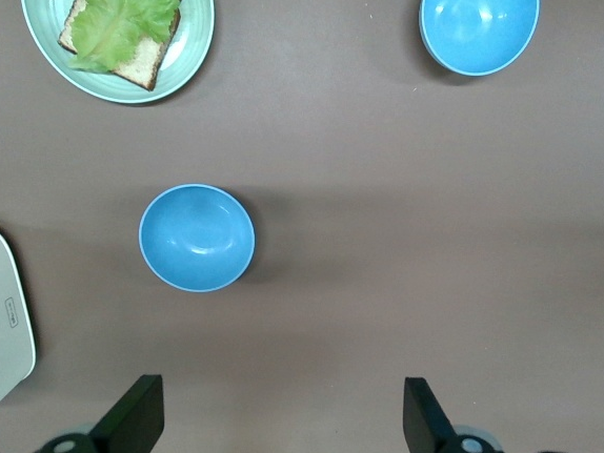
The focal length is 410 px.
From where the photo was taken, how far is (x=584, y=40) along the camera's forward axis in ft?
1.665

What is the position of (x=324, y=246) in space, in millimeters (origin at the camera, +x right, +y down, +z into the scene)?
(31, 27, 556)

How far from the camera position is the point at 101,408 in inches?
23.52

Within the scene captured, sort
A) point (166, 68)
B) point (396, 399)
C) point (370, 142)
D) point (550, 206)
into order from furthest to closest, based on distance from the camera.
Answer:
point (396, 399) > point (550, 206) > point (370, 142) > point (166, 68)

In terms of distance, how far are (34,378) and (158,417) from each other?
22.09 inches

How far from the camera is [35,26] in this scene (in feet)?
1.459

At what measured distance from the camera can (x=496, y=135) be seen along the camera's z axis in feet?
1.742

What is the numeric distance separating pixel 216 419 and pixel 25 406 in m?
0.271

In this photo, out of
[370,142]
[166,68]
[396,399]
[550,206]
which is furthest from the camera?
[396,399]

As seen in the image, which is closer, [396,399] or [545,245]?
[545,245]

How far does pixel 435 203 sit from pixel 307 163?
18.2 centimetres

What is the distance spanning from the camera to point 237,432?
623 millimetres

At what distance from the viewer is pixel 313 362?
59.9 centimetres

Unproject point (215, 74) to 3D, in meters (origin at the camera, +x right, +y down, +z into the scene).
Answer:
(-0.104, -0.183, 0.492)

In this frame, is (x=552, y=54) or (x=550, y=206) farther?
(x=550, y=206)

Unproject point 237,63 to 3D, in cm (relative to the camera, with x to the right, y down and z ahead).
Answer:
(-7.7, -19.5, 49.1)

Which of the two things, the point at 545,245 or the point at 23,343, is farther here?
the point at 545,245

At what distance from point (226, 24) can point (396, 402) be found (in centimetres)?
58.1

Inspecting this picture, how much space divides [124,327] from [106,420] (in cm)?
49.5

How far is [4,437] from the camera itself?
60.0cm

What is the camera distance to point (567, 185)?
55.4 centimetres

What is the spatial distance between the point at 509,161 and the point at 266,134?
326 mm

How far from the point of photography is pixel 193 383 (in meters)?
0.596
